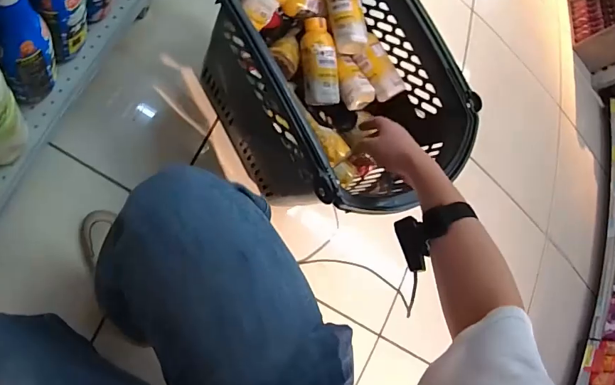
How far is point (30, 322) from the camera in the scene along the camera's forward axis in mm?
536

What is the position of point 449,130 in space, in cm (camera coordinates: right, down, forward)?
(26.4, -11.1, 76.7)

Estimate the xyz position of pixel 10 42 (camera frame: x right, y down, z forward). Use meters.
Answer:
(-0.358, -0.198, 0.434)

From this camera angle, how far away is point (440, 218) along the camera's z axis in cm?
49.5

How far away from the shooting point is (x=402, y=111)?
2.803 feet

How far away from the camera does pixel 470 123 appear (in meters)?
0.734

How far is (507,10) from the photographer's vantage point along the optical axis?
1602mm

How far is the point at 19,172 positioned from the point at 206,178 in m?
0.435

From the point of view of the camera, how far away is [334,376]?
47.8cm

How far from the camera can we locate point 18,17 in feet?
1.355

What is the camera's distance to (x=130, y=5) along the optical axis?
2.342ft

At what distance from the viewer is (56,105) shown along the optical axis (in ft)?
2.049

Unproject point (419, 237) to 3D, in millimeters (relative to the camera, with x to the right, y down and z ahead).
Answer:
(143, 54, 540)

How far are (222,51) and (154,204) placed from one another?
56.7 centimetres
